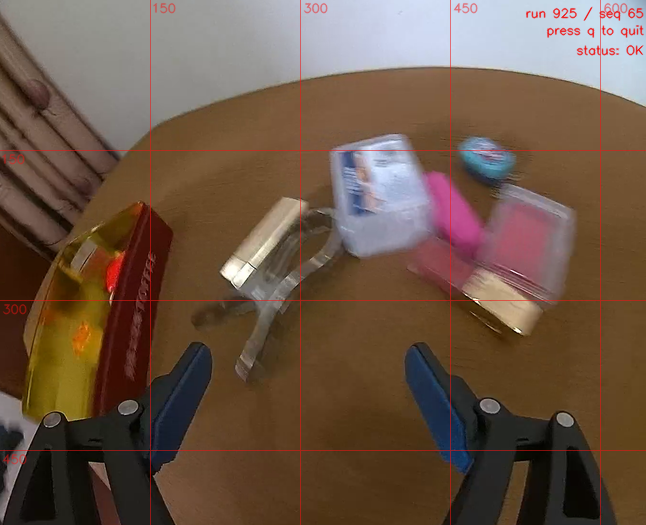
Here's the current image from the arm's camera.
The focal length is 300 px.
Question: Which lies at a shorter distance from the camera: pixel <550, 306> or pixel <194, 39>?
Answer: pixel <550, 306>

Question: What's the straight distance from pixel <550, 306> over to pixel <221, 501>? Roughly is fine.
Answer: 0.23 m

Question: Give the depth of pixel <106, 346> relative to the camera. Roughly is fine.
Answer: 0.19 m

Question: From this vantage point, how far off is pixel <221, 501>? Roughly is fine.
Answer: 0.13 m

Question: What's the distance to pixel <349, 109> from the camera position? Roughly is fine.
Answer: 0.30 m

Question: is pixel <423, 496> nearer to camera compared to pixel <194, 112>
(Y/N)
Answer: Y

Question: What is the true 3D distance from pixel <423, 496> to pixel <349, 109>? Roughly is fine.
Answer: 0.35 m

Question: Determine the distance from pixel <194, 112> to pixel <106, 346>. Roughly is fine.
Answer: 0.49 m

